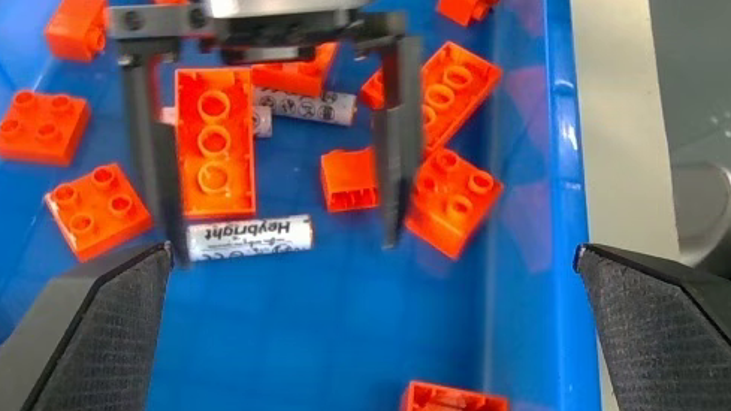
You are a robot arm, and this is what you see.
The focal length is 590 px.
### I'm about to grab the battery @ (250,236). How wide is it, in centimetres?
1.3 centimetres

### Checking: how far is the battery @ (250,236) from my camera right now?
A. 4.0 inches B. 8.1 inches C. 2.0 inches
B

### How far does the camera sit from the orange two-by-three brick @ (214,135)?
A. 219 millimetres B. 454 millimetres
A

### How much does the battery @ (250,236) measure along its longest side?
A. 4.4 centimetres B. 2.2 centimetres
A

